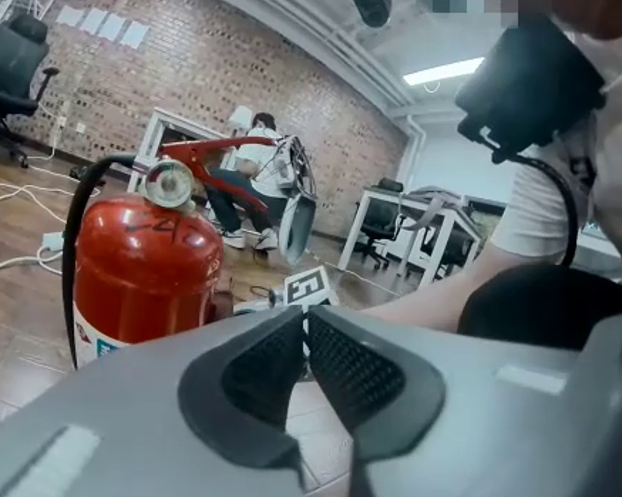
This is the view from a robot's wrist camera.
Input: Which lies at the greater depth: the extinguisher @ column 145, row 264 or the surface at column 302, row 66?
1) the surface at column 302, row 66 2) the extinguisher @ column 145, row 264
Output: 1
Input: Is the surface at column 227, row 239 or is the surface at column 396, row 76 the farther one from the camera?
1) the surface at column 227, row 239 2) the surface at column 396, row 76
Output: 2
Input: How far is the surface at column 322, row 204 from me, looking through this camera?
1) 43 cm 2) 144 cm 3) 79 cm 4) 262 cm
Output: 4
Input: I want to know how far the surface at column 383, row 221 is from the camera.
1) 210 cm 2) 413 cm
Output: 1
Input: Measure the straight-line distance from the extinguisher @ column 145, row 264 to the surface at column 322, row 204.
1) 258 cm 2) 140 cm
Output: 1
